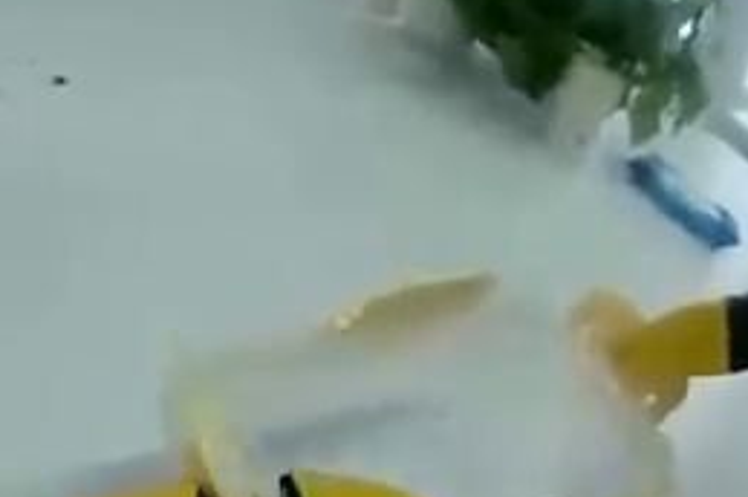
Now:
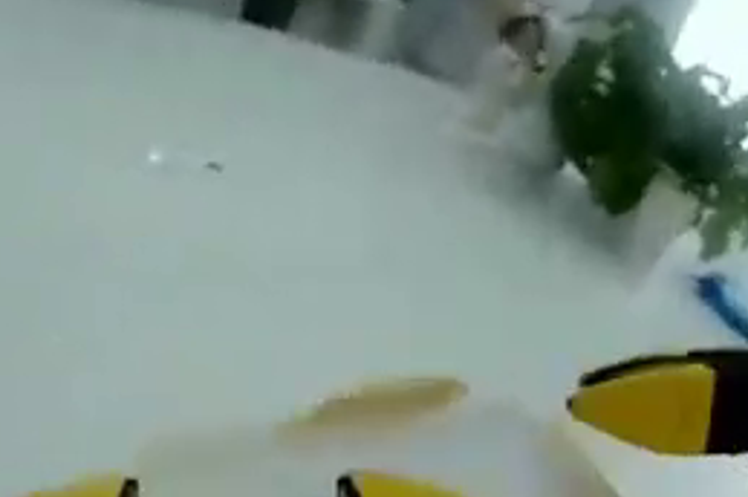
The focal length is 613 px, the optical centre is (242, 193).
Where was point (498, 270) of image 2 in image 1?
[404, 171]
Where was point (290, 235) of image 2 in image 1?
[149, 160]
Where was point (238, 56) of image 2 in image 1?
out of view
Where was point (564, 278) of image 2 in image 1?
[481, 173]
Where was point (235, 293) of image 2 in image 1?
[78, 246]
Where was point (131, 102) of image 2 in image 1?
out of view
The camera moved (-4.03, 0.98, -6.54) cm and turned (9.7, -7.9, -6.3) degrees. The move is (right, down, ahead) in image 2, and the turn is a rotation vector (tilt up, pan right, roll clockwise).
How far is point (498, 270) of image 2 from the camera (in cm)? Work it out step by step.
Match in image 1: (404, 171)
Lens distortion: too large to triangulate
Estimated depth: about 50.3 cm
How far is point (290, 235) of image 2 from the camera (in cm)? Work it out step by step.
Match in image 1: (149, 160)
Lens distortion: small
Corrected for the turn = (149, 160) rotated by (-9.7, 7.9, 6.3) degrees = (232, 259)
Shift in x = 232 - 290 = -58 px
Pixels from centre = 232 - 242 = -10 px
Depth = (focal length * move right - pixels from centre * move ahead) / shift = (613 * (-4.03) - (-10) * (-6.54)) / (-58) = (-2470.39 - 65.4) / (-58) = -2535.79 / (-58) = 43.7 cm
